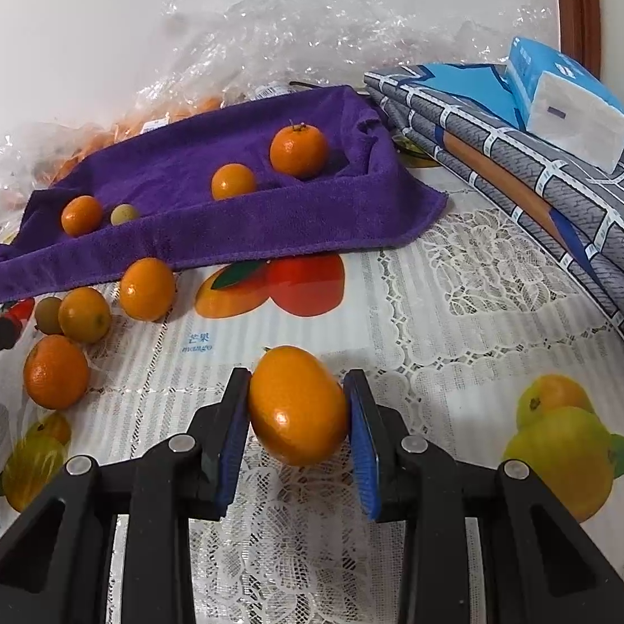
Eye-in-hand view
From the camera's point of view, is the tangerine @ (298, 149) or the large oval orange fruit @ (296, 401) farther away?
the tangerine
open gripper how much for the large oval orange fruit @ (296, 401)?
2.9 centimetres
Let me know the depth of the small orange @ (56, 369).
14.1 centimetres
